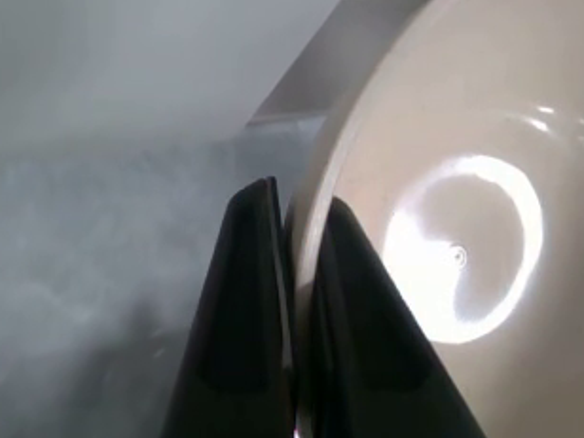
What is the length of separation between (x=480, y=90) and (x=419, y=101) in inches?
0.77

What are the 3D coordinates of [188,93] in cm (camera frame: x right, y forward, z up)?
(-9.9, 58.4, 11.8)

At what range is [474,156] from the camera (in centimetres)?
17.3

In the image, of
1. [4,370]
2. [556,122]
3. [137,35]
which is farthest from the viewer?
[4,370]

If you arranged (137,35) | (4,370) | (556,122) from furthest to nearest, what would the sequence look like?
(4,370) → (137,35) → (556,122)

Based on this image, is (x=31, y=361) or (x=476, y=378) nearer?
(x=476, y=378)

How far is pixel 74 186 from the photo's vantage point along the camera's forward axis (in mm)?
777

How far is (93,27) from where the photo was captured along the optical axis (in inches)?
16.20

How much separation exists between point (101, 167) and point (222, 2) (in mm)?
436

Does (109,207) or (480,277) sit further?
(109,207)

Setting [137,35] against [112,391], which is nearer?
[137,35]

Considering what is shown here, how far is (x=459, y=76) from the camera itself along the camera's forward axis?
15.6cm

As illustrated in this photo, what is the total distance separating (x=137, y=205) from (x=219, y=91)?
271 millimetres

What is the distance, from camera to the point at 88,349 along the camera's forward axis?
0.76 meters

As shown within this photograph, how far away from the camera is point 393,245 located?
6.62 inches

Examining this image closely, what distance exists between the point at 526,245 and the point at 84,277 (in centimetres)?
67.5

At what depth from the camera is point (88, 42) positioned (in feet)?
1.42

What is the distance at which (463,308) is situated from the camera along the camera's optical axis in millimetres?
179

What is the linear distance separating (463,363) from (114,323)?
662 mm

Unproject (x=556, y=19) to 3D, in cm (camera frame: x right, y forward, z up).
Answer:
(6.2, 15.2, 4.7)

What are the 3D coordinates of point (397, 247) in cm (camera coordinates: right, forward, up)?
(2.8, 16.9, -0.8)

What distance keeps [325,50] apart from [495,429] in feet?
2.24

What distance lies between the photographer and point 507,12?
146mm
